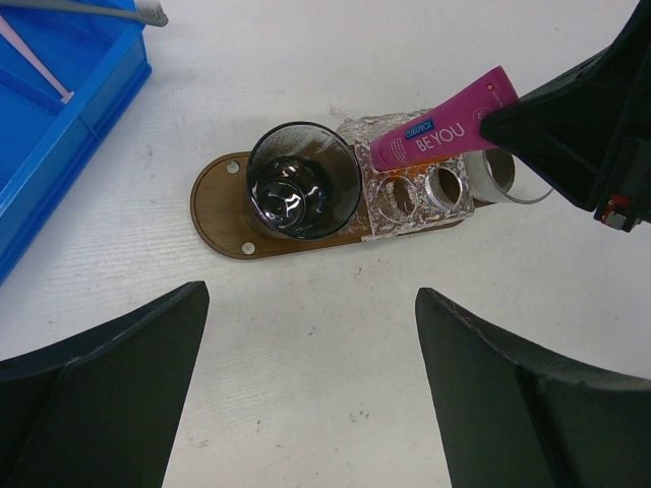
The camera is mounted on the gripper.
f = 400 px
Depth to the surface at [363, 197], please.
0.326 meters
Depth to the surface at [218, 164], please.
0.364 meters
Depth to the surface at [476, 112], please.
0.232 meters
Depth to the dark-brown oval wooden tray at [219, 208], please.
0.362 meters
